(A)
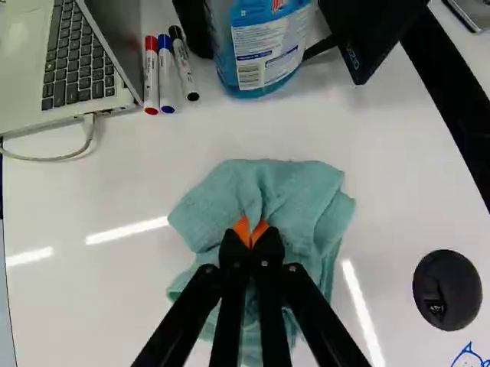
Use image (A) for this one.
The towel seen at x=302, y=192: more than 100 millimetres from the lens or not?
Yes.
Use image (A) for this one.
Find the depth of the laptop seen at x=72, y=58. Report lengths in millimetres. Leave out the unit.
251
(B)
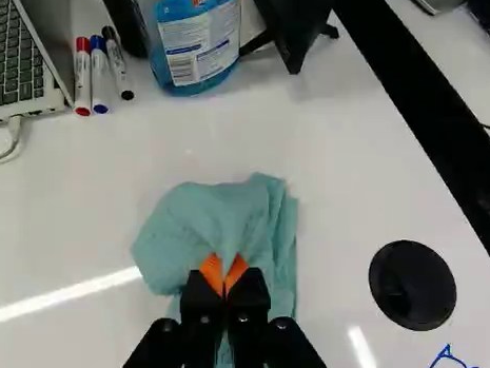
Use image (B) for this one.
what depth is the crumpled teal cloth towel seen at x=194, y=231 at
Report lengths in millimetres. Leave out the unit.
189
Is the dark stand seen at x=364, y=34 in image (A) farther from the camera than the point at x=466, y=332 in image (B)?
No.
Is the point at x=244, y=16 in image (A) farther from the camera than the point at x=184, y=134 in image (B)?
No.
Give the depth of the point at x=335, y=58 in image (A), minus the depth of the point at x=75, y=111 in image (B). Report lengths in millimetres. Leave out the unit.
-41
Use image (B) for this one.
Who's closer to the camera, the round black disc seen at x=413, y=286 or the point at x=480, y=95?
round black disc seen at x=413, y=286
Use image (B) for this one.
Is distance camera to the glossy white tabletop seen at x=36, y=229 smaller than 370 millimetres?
Yes.
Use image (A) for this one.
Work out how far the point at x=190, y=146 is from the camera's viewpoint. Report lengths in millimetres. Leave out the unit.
240
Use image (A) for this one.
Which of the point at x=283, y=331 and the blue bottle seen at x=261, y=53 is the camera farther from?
blue bottle seen at x=261, y=53
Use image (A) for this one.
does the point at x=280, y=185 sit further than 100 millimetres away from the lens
Yes.
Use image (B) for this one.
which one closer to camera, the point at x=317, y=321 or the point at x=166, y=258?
point at x=166, y=258
